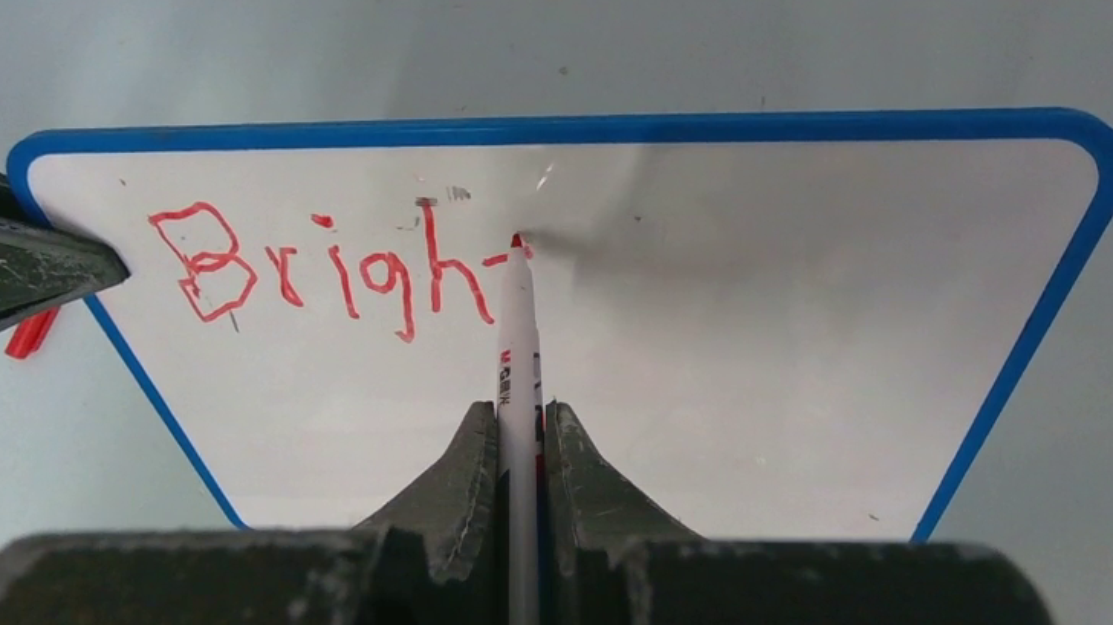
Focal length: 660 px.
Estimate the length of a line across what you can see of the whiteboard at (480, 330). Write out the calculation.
Physical size ~ 28.9 cm
Edges: (108, 336), (1048, 322)
Apparent size = sqrt((1048 - 108)**2 + (336 - 322)**2) = 940 px
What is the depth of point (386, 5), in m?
0.372
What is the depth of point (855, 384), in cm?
19.3
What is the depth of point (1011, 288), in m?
0.162
